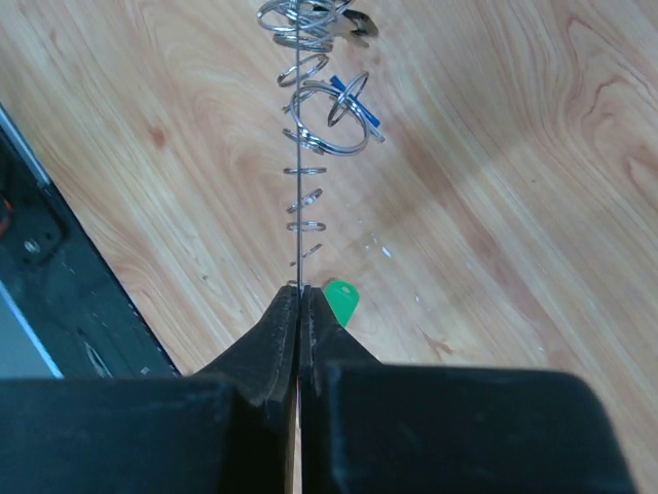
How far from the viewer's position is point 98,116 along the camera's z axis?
352 mm

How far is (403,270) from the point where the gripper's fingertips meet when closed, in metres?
0.170

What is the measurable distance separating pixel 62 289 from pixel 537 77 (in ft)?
1.363

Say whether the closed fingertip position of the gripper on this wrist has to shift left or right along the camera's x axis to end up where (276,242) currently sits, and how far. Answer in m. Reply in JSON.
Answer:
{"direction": "left", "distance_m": 0.024}

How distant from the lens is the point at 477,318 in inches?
11.73

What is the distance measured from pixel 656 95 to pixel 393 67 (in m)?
0.144

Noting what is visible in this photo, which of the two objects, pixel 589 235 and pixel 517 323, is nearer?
pixel 589 235

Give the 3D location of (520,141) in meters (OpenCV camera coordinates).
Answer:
(0.114, -0.063, 0.271)

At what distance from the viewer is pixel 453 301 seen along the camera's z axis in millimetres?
300

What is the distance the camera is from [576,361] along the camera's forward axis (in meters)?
0.286

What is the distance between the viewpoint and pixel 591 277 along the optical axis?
275 millimetres

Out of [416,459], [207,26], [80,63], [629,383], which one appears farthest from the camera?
[80,63]

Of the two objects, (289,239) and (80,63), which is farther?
(80,63)

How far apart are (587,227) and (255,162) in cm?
21.9

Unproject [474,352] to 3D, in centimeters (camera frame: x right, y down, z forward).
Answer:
(9.7, 7.1, 30.3)

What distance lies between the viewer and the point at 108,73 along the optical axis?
1.120 ft

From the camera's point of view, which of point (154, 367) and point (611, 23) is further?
point (154, 367)

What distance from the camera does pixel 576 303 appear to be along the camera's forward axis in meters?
0.280

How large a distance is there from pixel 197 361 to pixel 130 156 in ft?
0.590

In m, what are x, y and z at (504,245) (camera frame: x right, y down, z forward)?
(0.110, -0.001, 0.285)

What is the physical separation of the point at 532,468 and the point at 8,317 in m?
0.521

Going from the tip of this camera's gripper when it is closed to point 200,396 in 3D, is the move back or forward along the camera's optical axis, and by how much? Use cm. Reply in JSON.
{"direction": "back", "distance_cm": 11.6}

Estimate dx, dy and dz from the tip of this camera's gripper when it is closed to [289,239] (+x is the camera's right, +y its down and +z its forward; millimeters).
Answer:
(-14, -23, 176)

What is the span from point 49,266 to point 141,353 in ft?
0.396

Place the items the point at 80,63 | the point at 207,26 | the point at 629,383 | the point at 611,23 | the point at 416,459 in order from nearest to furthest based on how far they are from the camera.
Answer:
the point at 416,459 < the point at 611,23 < the point at 629,383 < the point at 207,26 < the point at 80,63

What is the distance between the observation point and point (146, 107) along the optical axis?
1.108ft

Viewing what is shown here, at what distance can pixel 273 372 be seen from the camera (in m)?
0.078
